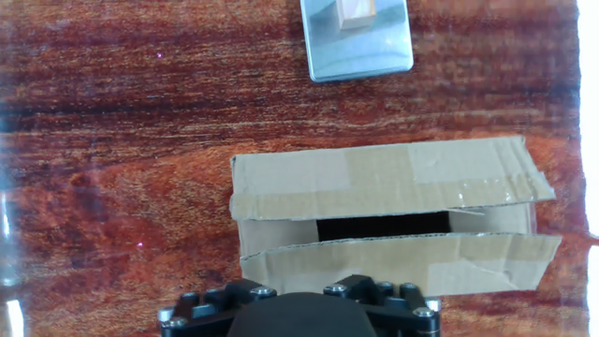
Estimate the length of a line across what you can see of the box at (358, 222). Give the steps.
Physical size ~ 20.8 cm
Edges: (240, 230), (532, 212)
Apparent size = sqrt((532 - 240)**2 + (230 - 212)**2) = 293 px
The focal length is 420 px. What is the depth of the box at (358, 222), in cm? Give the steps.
Depth = focal length * physical size / apparent size = 420 * 20.8 / 293 = 29.8 cm
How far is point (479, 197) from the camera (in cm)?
27.5
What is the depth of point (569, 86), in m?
0.45
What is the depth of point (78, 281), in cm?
44.9
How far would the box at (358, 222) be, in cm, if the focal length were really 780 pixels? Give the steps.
Depth = focal length * physical size / apparent size = 780 * 20.8 / 293 = 55.4 cm
